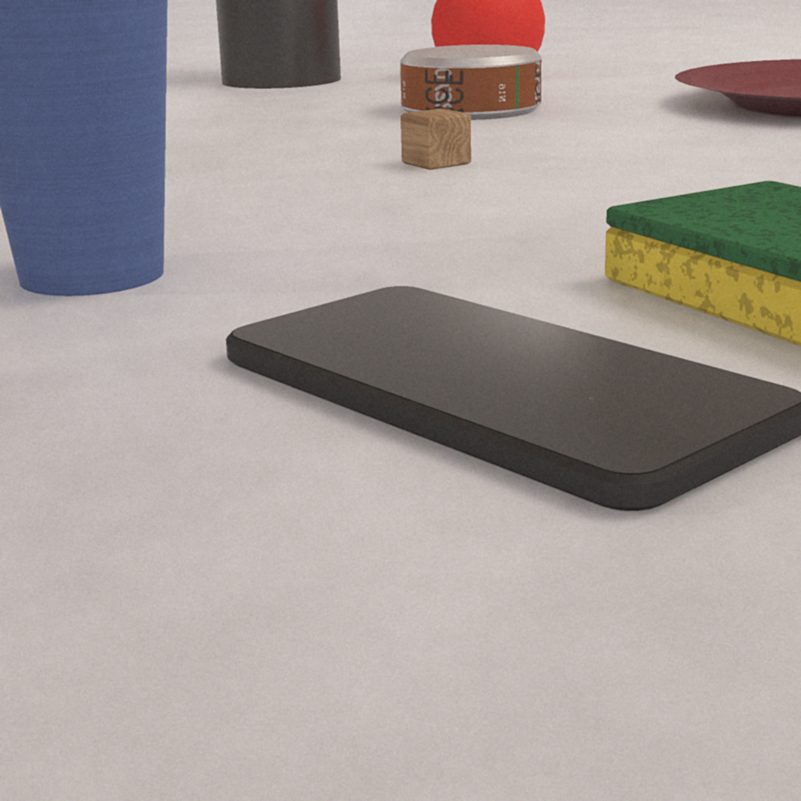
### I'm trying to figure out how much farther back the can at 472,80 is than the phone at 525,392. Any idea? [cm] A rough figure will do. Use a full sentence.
Subtracting the depth of the phone at 525,392 from that of the can at 472,80 gives 44 cm.

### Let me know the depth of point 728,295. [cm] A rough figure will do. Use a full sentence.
Seen from the camera, point 728,295 lies at a depth of 38 cm.

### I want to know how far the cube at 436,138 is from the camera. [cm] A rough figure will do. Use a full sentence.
The depth of the cube at 436,138 is 61 cm.

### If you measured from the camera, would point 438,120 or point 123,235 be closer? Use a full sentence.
Point 438,120 and point 123,235 differ in depth, and the closer of them is point 123,235.

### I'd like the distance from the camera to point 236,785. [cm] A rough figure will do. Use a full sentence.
Point 236,785 has a depth from the camera of 18 cm.

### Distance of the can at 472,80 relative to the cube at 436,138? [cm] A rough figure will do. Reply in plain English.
Straight-line distance, the cube at 436,138 to the can at 472,80: 15 cm.

